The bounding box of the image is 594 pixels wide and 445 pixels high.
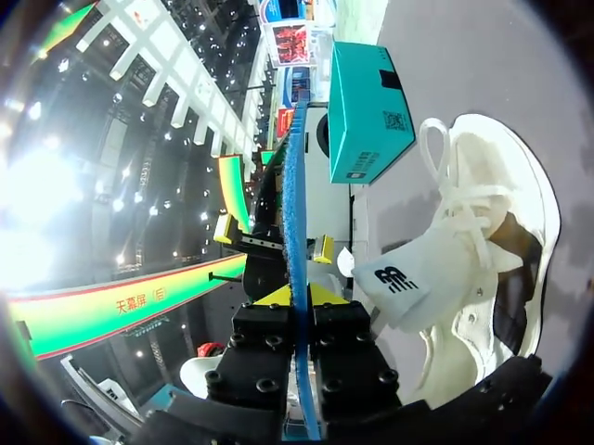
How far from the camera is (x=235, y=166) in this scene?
6226mm

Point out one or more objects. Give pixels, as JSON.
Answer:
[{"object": "shoe", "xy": [484, 241]}, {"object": "insole", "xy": [294, 185]}]

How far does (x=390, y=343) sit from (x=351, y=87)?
591 mm

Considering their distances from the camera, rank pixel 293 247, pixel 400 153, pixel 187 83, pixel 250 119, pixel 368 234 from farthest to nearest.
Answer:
1. pixel 250 119
2. pixel 187 83
3. pixel 368 234
4. pixel 400 153
5. pixel 293 247

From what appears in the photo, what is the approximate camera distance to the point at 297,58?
5.326 m

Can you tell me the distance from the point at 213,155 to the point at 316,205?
205.73 inches

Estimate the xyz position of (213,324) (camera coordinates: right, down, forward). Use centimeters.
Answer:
(-314.7, 398.0, 568.8)

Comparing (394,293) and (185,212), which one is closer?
(394,293)

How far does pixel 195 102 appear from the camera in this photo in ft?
15.878

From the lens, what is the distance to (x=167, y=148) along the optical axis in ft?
14.409

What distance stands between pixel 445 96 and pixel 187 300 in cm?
694.1

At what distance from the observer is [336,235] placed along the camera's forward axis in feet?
8.461

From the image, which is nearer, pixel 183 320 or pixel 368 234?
pixel 368 234

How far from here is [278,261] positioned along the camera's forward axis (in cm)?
25.5

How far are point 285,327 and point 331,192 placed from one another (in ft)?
8.632

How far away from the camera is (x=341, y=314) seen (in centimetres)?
7.0

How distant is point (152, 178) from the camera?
4.074m

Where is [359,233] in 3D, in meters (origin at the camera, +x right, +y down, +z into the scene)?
(0.252, 0.085, 0.824)
